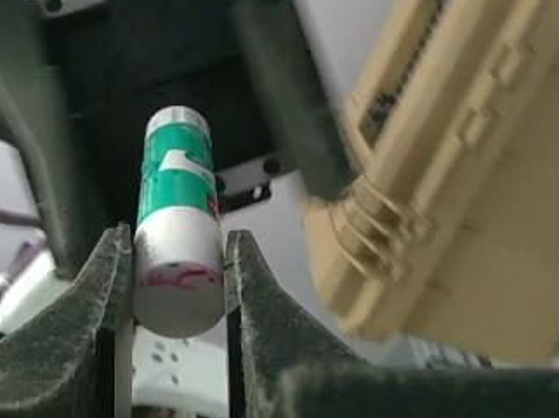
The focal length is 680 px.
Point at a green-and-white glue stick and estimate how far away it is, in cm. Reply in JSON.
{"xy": [174, 200], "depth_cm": 15.2}
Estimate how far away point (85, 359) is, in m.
0.079
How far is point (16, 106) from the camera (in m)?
0.197
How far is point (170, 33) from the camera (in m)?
0.234
